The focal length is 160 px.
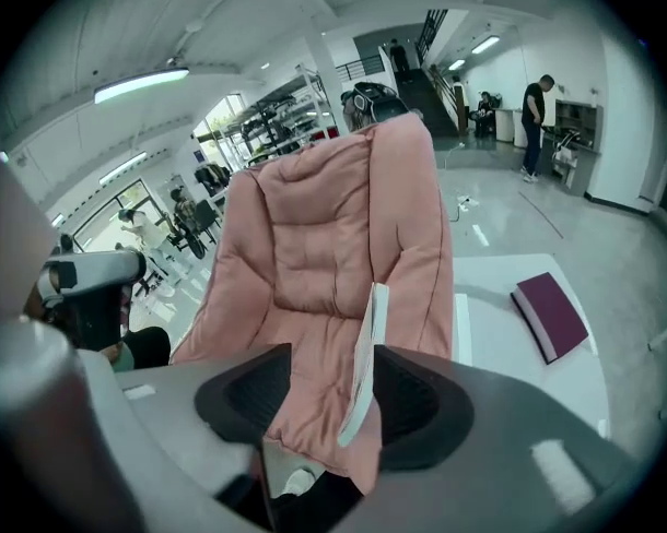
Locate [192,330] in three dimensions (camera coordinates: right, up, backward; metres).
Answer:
(-0.386, -0.177, -0.359)

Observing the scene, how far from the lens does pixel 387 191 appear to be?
0.993 feet

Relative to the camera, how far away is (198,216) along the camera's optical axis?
219.2 cm

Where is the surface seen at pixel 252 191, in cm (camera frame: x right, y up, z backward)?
(-26.7, 24.6, -48.5)

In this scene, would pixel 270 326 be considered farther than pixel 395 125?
Yes

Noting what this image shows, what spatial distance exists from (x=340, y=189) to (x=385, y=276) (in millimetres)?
238

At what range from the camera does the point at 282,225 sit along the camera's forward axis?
1.655 feet

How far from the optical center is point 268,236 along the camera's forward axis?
0.518 m

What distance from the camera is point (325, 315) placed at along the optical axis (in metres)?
0.494

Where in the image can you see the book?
(372, 319)

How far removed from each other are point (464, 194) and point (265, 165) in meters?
1.945

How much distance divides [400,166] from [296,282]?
1.377 ft

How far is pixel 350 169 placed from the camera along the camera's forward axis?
1.196 ft

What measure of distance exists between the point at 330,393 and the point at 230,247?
50.3 cm

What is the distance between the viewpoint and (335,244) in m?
0.446

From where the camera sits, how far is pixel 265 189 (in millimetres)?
471

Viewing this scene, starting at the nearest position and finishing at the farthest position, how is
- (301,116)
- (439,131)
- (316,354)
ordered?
(316,354)
(301,116)
(439,131)

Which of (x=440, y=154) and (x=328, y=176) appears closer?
(x=328, y=176)
